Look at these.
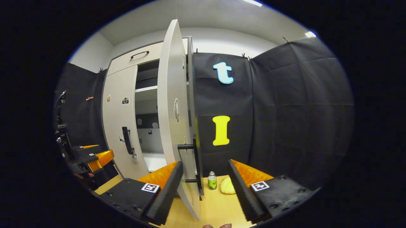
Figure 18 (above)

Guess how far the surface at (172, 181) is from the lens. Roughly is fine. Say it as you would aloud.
Eight centimetres.
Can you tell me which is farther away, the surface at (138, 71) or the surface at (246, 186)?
The surface at (138, 71).
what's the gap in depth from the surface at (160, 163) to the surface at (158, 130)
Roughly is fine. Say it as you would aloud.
Fifteen centimetres.
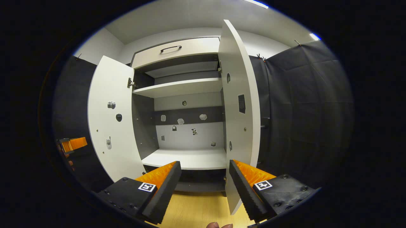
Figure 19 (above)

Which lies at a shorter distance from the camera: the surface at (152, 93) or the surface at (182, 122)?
The surface at (152, 93).
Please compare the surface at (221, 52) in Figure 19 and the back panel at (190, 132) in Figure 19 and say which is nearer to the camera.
The surface at (221, 52) in Figure 19.
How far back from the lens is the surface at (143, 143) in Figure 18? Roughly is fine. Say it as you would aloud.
Sixty centimetres.
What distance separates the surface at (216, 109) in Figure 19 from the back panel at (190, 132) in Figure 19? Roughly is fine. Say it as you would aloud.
Twenty-five centimetres.
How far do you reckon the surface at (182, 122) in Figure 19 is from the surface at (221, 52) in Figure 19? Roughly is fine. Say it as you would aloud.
Fifty-three centimetres.
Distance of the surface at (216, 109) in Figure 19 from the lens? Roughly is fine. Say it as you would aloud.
Sixty-two centimetres.
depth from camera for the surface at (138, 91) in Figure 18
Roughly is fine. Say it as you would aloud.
Thirty-three centimetres.
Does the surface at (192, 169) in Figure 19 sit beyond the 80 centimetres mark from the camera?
No.
